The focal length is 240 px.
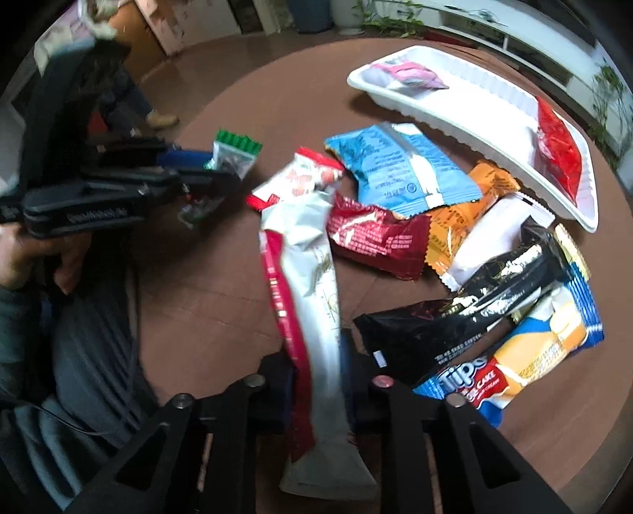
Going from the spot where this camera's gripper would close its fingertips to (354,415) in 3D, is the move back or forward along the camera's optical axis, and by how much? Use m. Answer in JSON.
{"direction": "back", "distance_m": 0.064}

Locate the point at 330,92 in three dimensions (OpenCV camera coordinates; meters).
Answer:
(0.015, -0.206, 0.217)

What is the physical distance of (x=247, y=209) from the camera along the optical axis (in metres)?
0.181

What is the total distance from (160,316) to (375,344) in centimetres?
16.5

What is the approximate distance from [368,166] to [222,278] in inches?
5.10

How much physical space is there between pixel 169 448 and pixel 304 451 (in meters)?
0.059

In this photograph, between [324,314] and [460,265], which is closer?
[324,314]

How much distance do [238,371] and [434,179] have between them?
178 millimetres

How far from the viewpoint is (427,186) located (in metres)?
0.140

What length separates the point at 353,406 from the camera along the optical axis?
0.068 m

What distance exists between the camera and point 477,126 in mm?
176

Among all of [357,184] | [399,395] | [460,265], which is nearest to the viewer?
[399,395]

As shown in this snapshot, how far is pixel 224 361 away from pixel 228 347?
1.0 cm

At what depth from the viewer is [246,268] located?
0.534 ft

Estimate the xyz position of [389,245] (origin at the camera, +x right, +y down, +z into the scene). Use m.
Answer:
(0.042, -0.017, 0.134)

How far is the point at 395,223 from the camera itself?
13.6 centimetres

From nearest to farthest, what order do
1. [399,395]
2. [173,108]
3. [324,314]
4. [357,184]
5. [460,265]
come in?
[399,395], [324,314], [460,265], [357,184], [173,108]

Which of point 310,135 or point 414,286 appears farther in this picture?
point 310,135

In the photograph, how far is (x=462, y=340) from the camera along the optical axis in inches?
4.21

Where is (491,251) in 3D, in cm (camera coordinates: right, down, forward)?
(11.3, -1.5, 12.6)

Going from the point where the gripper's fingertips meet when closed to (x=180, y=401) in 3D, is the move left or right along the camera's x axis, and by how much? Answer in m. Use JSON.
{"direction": "left", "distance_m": 0.045}

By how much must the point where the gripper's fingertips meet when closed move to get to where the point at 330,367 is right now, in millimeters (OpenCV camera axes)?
(5, 3, -32)

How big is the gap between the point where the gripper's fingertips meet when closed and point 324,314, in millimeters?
30

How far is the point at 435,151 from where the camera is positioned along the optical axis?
151mm

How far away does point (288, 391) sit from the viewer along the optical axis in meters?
0.076

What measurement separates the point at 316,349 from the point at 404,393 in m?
0.043
